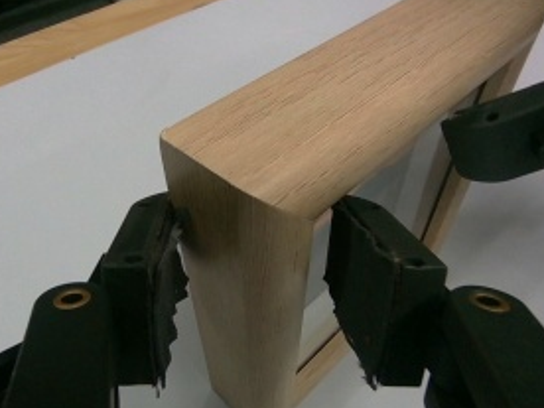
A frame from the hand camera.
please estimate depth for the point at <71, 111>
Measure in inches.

I'd estimate 10.5 in.

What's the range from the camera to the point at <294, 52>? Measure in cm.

Approximately 32.9 cm.

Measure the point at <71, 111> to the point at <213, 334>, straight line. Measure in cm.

Best guess: 21.3 cm.

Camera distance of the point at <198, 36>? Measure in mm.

About 337 mm from the camera.

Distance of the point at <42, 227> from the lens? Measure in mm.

205 mm or so.

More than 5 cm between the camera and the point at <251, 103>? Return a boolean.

True

